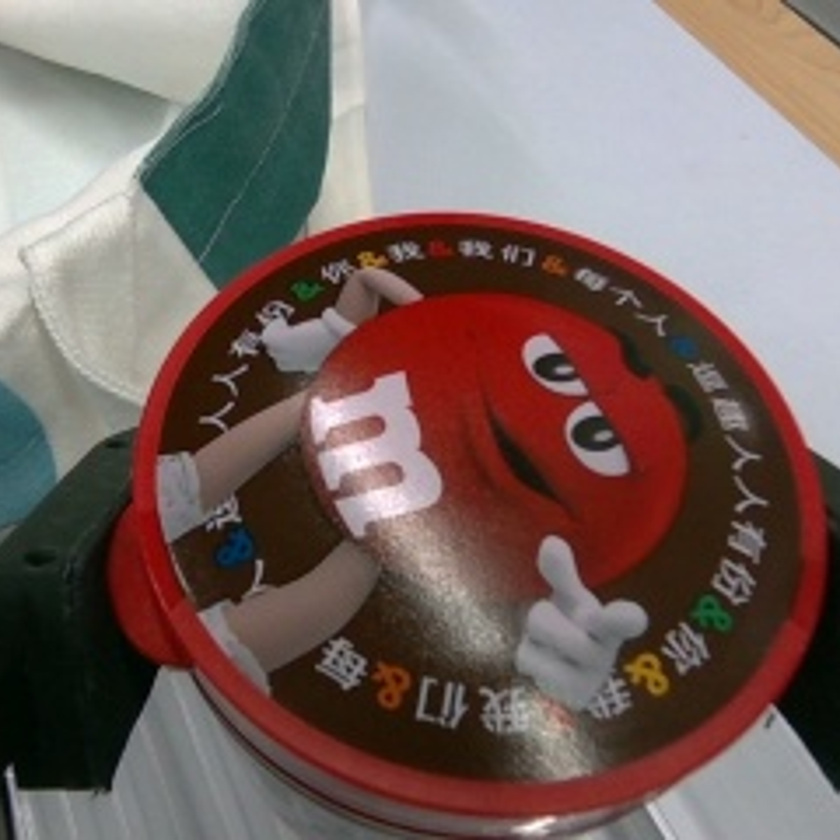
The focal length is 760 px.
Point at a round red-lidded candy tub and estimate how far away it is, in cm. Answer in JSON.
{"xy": [467, 561], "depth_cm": 7.1}
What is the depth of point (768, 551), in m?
0.072
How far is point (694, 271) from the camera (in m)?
0.267
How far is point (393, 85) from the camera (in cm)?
31.1
